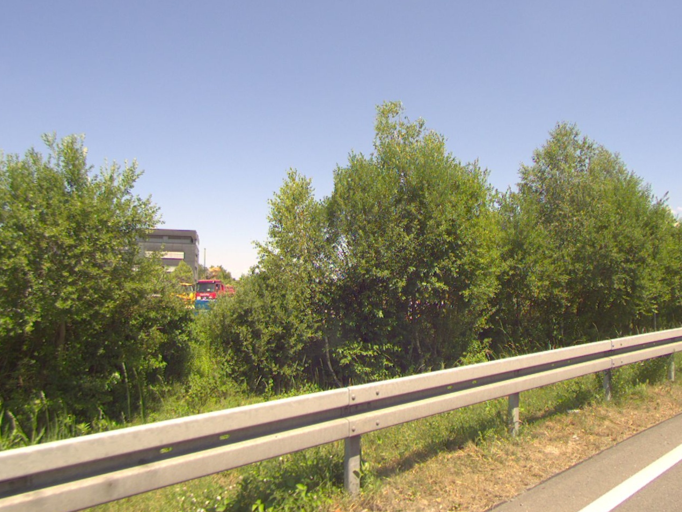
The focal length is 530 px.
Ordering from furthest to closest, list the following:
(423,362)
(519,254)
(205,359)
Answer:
(519,254) → (423,362) → (205,359)

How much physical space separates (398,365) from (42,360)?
11.5 m

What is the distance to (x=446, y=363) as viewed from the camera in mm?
22473

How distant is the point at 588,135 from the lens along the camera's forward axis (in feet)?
82.7

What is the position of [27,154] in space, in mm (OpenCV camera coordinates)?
(-6751, -2101, 11259)

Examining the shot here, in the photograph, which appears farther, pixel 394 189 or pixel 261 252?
pixel 394 189

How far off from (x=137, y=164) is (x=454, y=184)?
37.8 feet

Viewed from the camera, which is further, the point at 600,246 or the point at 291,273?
the point at 600,246

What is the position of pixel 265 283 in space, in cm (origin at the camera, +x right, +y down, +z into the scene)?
(-249, 86, 1742)

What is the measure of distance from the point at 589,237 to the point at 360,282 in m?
11.3

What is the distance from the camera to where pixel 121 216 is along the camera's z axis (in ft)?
36.6

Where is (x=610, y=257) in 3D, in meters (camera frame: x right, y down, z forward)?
(10.75, 0.06, 21.66)

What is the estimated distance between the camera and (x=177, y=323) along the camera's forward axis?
587 inches

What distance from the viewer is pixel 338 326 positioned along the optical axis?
17.0 meters

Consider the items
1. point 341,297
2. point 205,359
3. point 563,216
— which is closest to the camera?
point 205,359

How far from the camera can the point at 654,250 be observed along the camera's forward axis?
1029 inches

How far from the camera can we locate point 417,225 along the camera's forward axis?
17994 mm

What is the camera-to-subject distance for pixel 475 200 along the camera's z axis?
1869 centimetres

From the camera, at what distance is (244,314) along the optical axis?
1607 cm

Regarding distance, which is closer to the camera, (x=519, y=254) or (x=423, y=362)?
(x=423, y=362)

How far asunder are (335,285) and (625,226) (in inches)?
530

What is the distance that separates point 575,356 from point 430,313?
973cm

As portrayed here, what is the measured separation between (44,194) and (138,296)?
3.55 m
